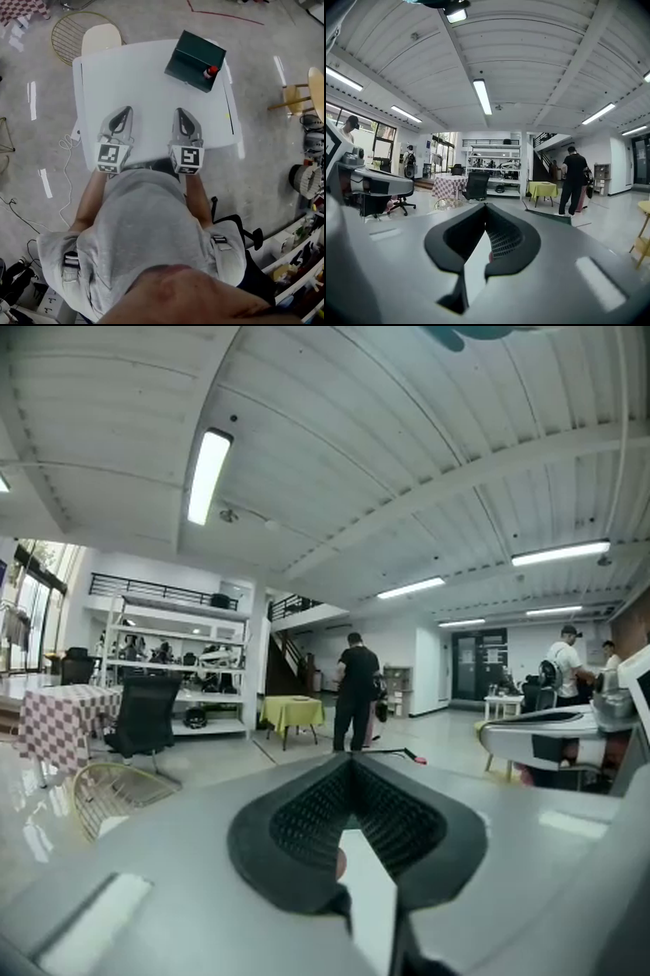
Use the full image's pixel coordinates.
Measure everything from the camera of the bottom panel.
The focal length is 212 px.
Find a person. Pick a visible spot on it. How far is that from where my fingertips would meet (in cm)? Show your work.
Where the fingertips would meet: at (365, 748), depth ≈ 11.0 cm
Person: at (360, 694), depth ≈ 260.0 cm
Ahead = object depth - fingertip depth = 260.0 - 11.0 = 249.0 cm
Right of the fingertips ≈ 10.1 cm
Down from the fingertips ≈ 48.9 cm
Total distance = sqrt(ahead^2 + right^2 + down^2) = sqrt(249.0^2 + 10.1^2 + 48.9^2) = 254.0 cm
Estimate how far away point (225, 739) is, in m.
2.673
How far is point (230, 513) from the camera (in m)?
1.723
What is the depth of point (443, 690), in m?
6.340
